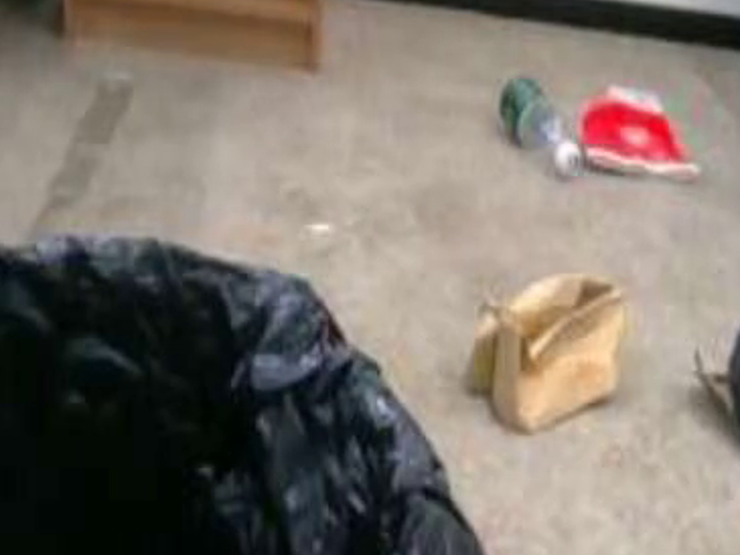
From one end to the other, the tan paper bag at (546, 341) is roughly 16.8 cm.
